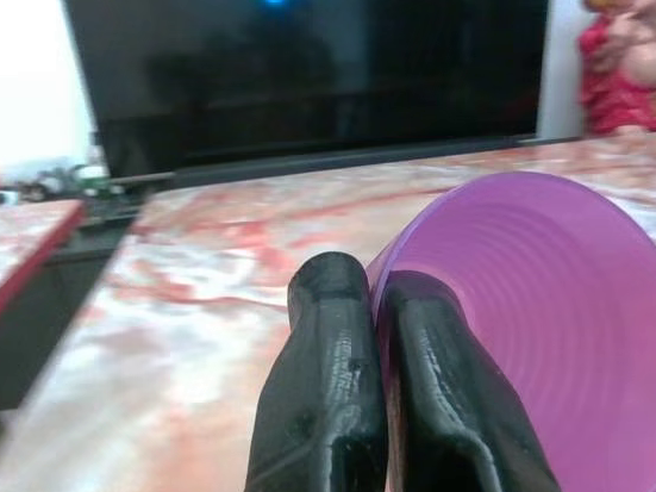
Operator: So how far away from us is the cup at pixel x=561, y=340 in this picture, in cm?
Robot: 12.9 centimetres
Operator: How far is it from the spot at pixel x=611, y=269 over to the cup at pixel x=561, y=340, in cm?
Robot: 2.4 centimetres
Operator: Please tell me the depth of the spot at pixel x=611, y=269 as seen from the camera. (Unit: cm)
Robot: 11.7 centimetres
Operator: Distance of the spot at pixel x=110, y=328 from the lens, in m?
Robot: 0.358 metres
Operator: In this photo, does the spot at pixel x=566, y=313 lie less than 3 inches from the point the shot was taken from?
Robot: No
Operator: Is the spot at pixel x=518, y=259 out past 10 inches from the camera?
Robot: No
